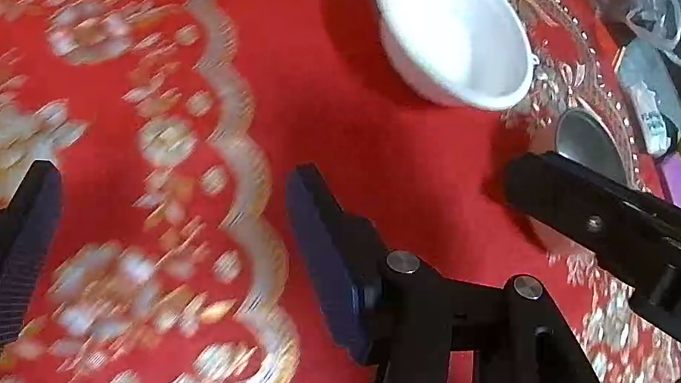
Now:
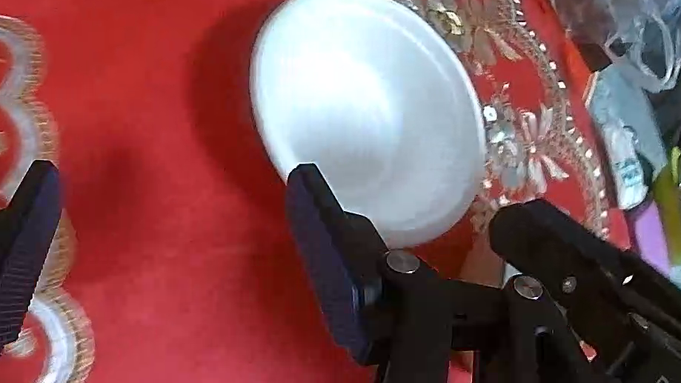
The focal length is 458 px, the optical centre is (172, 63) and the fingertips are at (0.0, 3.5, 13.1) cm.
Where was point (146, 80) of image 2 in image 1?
[294, 2]
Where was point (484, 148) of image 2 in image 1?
[532, 81]
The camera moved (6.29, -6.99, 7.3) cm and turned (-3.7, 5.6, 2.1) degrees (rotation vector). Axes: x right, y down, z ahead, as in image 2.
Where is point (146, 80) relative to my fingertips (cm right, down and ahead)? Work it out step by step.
Match in image 1: (294, 2)
Lens distortion: small
Without the rotation = (294, 2) rotated by (3.7, -5.6, -2.1) degrees = (245, -30)
Parallax in y = -30 − 80 = -110 px
Pixels from centre = -30 − 63 = -93 px
Depth = (focal length × move down − pixels from centre × move ahead) ÷ parallax = (458 × (-6.99) − (-93) × 7.3) ÷ (-110) = (-3201.42 − (-678.9)) ÷ (-110) = -2522.52 ÷ (-110) = 22.9 cm
Right of the camera = (x − centre x) × depth ÷ focal length = (146 − 172) × 22.9 ÷ 458 = -1.3 cm
Down from the camera = (y − centre y) × depth ÷ focal length = (80 − 63) × 22.9 ÷ 458 = 0.8 cm
Offset = (right, down, depth) − fingertips = (-1.3, 0.8, 22.9) − (0.0, 3.5, 13.1) = (-1.3, -2.7, 9.8) cm
Between the fingers? no
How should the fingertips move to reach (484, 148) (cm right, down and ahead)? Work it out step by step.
Match in image 1: (532, 81)
Lens distortion: too large to triangulate
Depth ≈ 18.9 cm
Right of the camera ≈ 15.8 cm
Down from the camera ≈ 4.3 cm
Offset = (right, down, depth) − fingertips = (15.8, 4.3, 18.9) − (0.0, 3.5, 13.1) = (15.8, 0.8, 5.8) cm
Between the fingers? no
